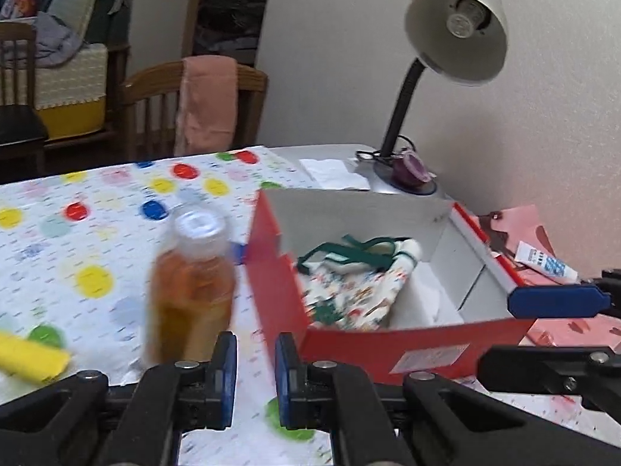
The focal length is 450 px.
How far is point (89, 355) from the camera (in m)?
0.396
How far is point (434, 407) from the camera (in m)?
0.076
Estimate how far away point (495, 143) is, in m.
0.759
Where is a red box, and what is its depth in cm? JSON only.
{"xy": [359, 351], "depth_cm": 35.5}
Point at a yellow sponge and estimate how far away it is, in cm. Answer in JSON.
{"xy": [24, 356], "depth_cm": 35.4}
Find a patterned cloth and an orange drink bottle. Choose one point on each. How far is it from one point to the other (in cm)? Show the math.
Patterned cloth: pixel (349, 286), depth ~ 47.8 cm
Orange drink bottle: pixel (193, 291), depth ~ 29.0 cm
Gap across the image ~ 14.4 cm
Depth gap = 47.8 - 29.0 = 18.8 cm
Total distance = sqrt(gap across the image**2 + depth gap**2) = sqrt(14.4**2 + 18.8**2) = 23.7 cm
